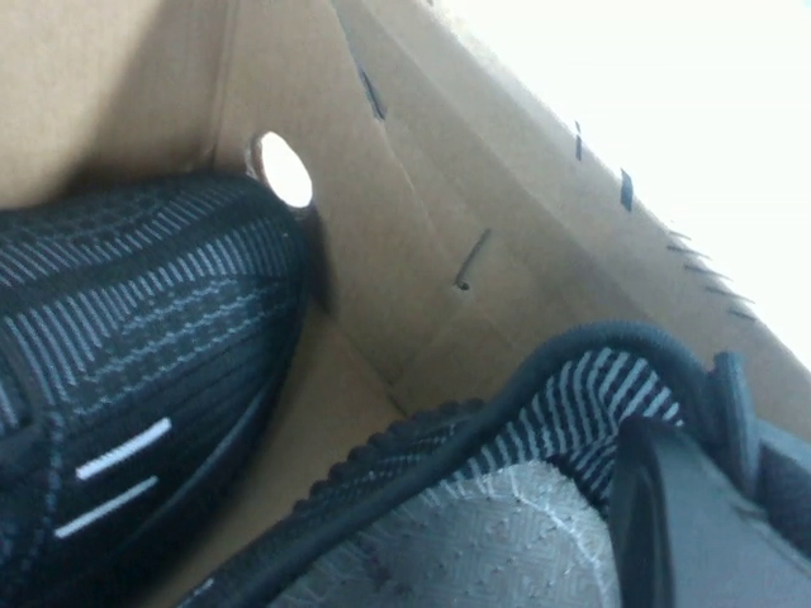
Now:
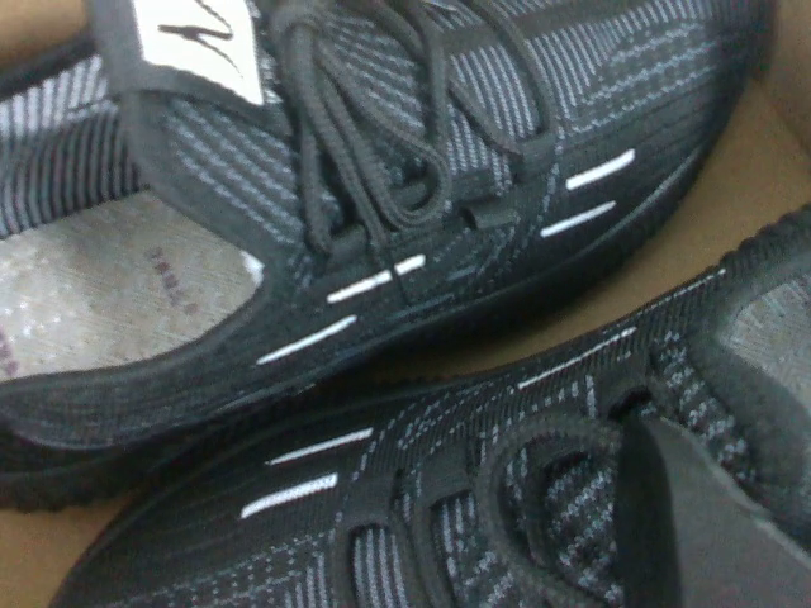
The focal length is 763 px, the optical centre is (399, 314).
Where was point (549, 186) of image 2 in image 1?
[51, 482]
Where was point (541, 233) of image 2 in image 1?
[57, 534]
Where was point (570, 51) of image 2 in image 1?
[67, 324]
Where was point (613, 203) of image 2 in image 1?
[155, 478]
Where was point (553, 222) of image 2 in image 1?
[69, 519]
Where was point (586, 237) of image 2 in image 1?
[129, 521]
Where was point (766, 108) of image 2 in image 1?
[340, 340]
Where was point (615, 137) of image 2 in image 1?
[136, 411]
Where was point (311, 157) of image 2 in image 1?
out of view
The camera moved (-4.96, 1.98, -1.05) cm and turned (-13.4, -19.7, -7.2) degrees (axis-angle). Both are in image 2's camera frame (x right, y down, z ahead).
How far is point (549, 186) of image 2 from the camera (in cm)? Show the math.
Match in image 1: (51, 482)
Lens distortion: small
Without the rotation = (51, 482) rotated by (13.4, 19.7, 7.2) degrees = (333, 269)
Shift in x = 333 − 549 = -216 px
Pixels from centre = 333 − 399 = -66 px
Depth = (focal length × move right − pixels from centre × move ahead) / shift = (763 × (-4.96) − (-66) × (-1.05)) / (-216) = (-3784.48 − 69.3) / (-216) = -3853.78 / (-216) = 17.8 cm
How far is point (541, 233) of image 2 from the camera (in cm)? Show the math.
Match in image 1: (57, 534)
Lens distortion: small
Without the rotation = (57, 534) rotated by (13.4, 19.7, 7.2) degrees = (335, 314)
Shift in x = 335 − 541 = -206 px
Pixels from centre = 335 − 399 = -64 px
Depth = (focal length × move right − pixels from centre × move ahead) / shift = (763 × (-4.96) − (-64) × (-1.05)) / (-206) = (-3784.48 − 67.2) / (-206) = -3851.68 / (-206) = 18.7 cm
